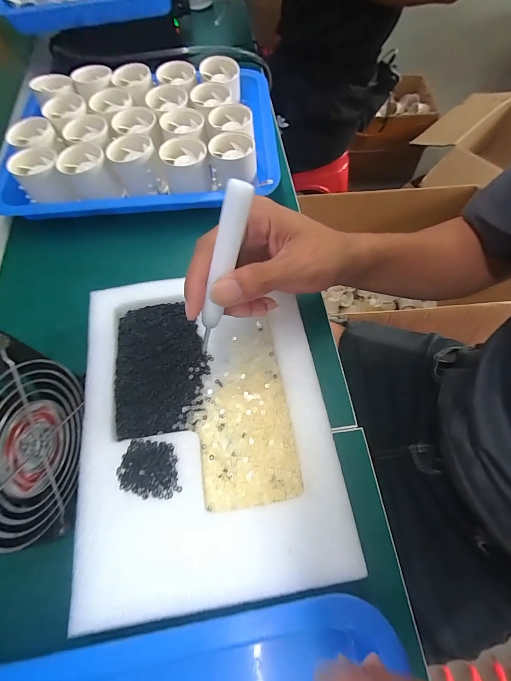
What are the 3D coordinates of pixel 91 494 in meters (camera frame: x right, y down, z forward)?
(-0.115, 0.108, 0.215)

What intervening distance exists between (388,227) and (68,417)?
92.5cm

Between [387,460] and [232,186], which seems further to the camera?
[387,460]

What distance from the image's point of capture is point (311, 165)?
0.799 m

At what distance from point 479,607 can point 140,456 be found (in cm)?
39.5

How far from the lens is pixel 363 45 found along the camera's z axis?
2.002ft

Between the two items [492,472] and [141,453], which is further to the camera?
[492,472]

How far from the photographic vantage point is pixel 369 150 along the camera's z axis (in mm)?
1299

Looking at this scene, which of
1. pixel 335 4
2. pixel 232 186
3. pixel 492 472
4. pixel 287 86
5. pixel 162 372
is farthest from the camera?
pixel 287 86

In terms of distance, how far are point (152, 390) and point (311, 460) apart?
135mm

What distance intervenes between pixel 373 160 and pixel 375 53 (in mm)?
762

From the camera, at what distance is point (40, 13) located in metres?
0.411

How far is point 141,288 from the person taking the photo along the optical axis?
28.3cm

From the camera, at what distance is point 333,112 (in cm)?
69.3

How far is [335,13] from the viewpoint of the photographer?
0.549 m

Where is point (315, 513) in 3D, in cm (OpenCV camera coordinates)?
(4.0, 11.6, 20.6)

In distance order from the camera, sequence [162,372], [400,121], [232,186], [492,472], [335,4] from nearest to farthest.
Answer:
[232,186] → [162,372] → [492,472] → [335,4] → [400,121]

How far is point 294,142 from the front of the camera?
73.3cm

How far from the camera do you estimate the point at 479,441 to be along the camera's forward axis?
336 mm

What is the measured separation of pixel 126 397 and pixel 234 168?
262 mm

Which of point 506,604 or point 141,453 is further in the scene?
point 506,604

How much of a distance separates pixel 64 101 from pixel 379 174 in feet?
4.426

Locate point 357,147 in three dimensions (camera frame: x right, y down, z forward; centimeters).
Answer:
(42.1, -80.0, 127.3)
